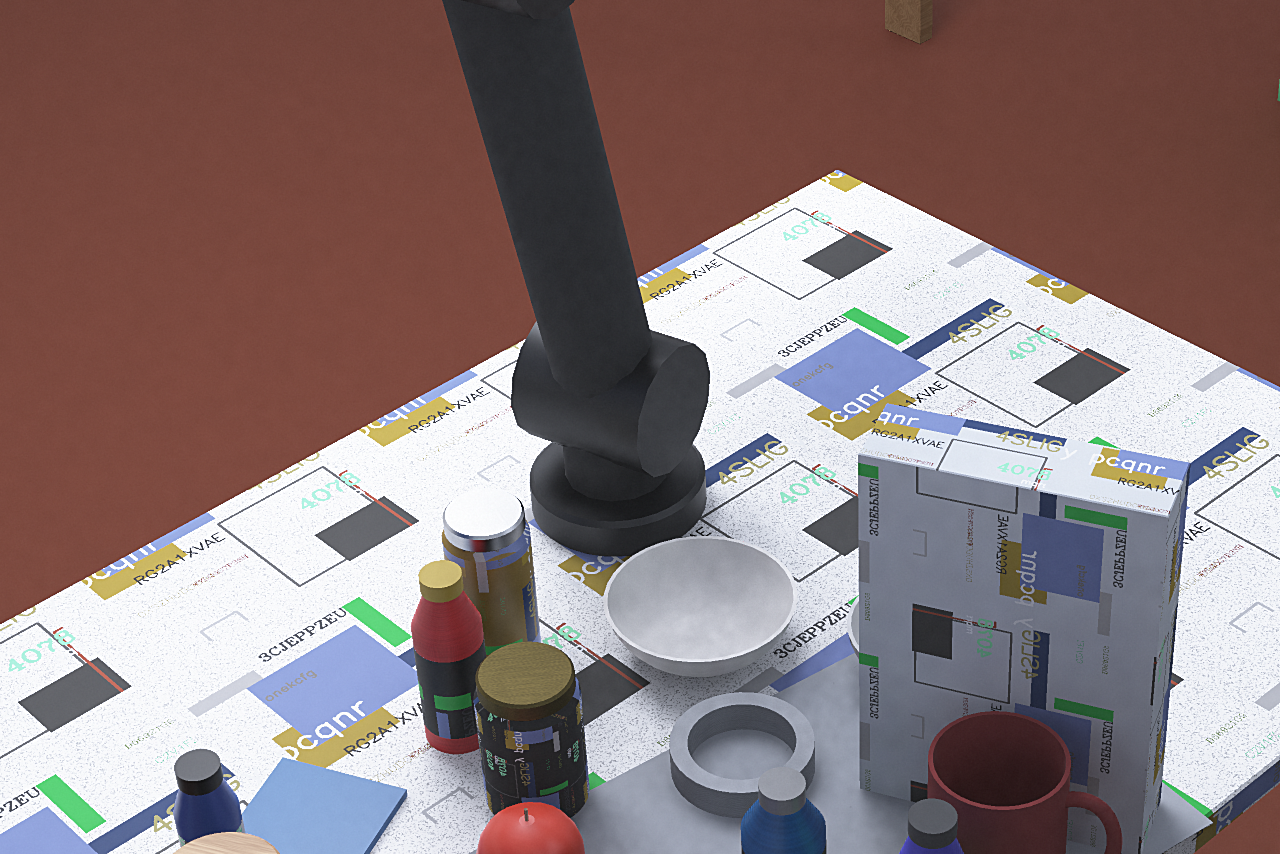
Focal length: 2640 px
Point x=773, y=167 appears at a camera distance of 4.3 m.
The distance between the camera and point x=619, y=393 comes out to 2.0 m.
In camera coordinates, point x=1018, y=417 has a depth of 2.2 m.
The jar seen at x=531, y=728 is at a depth of 1.7 m.
Of the pair the bowl seen at x=700, y=604 and point x=294, y=367, the one farther out is point x=294, y=367.
From the camera's viewpoint, the farther of point x=607, y=587 and point x=191, y=486 is point x=191, y=486.
The distance of the jar seen at x=531, y=728 from the bowl seen at x=700, y=604 is about 0.3 m.
